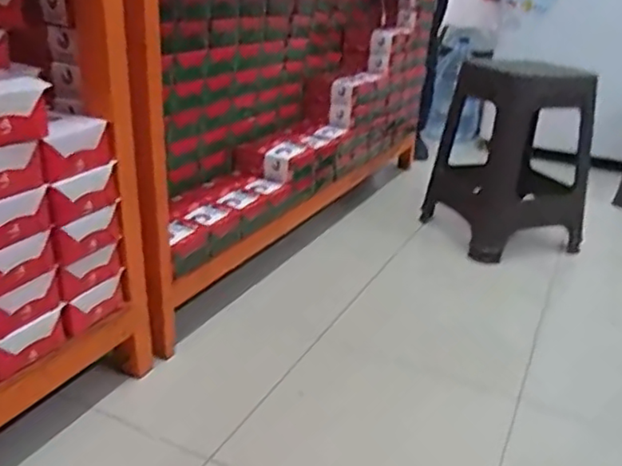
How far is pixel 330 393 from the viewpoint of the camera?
109.1 cm

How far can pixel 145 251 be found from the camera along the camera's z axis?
40.42 inches

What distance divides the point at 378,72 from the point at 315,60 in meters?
0.23

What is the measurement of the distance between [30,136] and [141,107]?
0.24 metres

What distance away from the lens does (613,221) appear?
2.18 m

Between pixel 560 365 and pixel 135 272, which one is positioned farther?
pixel 560 365

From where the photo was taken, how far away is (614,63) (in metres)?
2.45

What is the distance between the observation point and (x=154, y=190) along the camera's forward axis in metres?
1.02

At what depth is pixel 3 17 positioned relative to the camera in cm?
89.5

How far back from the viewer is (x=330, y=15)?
190.5 cm

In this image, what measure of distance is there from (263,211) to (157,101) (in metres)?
0.43

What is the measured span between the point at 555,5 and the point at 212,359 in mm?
2029

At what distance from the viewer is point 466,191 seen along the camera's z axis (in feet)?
5.83

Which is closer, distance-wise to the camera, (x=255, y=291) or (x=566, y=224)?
(x=255, y=291)

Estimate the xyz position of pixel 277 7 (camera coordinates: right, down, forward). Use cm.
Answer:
(-9.0, -60.6, 160.8)

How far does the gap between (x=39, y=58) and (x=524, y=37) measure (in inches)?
82.06

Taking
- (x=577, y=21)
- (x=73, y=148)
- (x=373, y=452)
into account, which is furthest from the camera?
(x=577, y=21)

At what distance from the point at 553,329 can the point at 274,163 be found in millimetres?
754

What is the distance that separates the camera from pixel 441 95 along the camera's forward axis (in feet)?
9.02

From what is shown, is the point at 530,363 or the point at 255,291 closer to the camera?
the point at 530,363

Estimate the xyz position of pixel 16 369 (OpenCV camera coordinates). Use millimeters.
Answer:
(-406, 189, 825)

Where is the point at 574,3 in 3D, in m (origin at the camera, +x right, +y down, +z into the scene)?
(1.054, -0.918, 2.394)

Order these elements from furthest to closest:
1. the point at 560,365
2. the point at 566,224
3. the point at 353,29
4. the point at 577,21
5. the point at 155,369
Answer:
the point at 577,21
the point at 353,29
the point at 566,224
the point at 560,365
the point at 155,369
